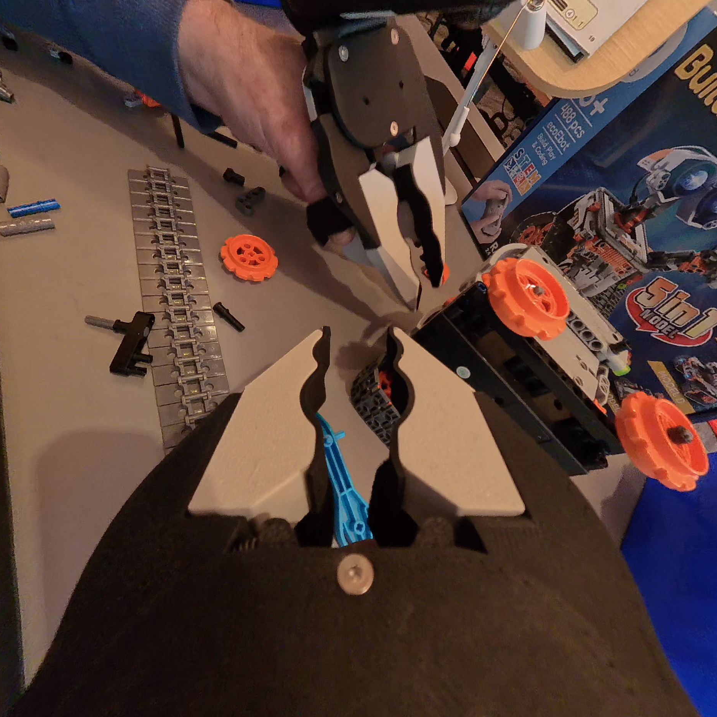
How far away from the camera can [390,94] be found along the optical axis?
17.3 centimetres

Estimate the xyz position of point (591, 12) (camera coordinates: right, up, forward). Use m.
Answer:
(0.167, 0.247, 0.223)

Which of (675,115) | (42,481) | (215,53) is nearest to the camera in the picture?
(42,481)

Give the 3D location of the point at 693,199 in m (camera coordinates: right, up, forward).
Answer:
(0.256, 0.121, 0.236)

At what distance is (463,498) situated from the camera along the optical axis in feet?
0.212

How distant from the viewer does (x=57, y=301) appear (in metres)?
0.176

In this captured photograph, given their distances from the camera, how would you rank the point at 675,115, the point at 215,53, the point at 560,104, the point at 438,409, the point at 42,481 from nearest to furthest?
1. the point at 438,409
2. the point at 42,481
3. the point at 215,53
4. the point at 675,115
5. the point at 560,104

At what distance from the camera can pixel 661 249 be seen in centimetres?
25.2

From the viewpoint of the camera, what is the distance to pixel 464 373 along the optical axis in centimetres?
16.1

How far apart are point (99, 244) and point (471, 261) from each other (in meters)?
0.353

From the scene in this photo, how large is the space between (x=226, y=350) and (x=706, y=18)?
0.418m

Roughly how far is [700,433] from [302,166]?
1.408ft

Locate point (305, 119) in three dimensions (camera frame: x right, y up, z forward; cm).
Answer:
(-3.0, 13.8, 18.0)

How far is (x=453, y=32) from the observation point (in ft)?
7.486

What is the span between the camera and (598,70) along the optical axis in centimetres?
23.3

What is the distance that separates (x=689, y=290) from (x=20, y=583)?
0.438 m

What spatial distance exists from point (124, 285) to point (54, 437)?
0.094m

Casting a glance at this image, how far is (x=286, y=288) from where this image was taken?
0.246 m

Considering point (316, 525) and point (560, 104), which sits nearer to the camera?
point (316, 525)

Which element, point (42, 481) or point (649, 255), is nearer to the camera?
point (42, 481)

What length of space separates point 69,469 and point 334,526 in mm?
137

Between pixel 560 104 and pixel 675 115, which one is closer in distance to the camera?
pixel 675 115

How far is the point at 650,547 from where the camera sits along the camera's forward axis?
25.9 cm
